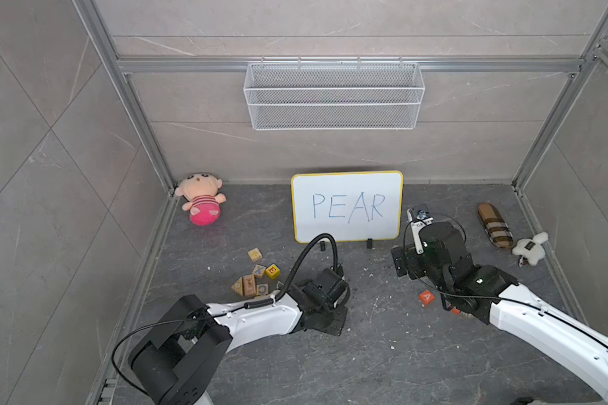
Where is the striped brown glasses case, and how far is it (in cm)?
(496, 229), 107.9 cm
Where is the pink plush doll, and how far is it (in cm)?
(200, 192), 111.8 cm
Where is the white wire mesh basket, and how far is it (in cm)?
(272, 103), 95.6 cm
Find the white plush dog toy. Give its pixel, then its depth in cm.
(531, 250), 102.6 cm
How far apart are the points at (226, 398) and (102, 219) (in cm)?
53.0
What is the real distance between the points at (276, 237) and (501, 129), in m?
0.76
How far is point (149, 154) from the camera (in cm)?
113.4
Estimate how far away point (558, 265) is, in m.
1.09
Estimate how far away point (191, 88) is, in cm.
100.9
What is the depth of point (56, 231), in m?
0.76
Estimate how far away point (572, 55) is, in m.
0.94
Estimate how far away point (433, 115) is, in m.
1.07
